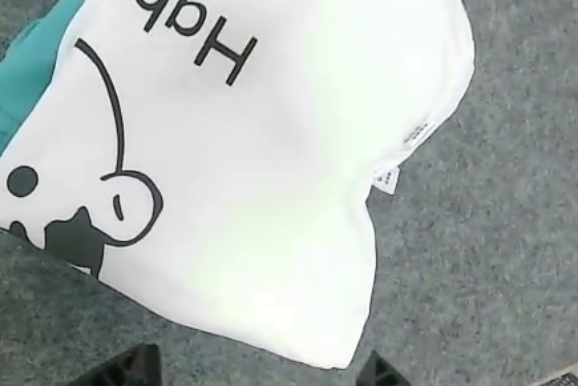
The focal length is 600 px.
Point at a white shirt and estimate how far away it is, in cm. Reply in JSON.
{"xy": [269, 145], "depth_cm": 21.8}
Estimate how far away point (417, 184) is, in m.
0.324
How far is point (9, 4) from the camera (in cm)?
25.4
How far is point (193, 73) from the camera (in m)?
0.214
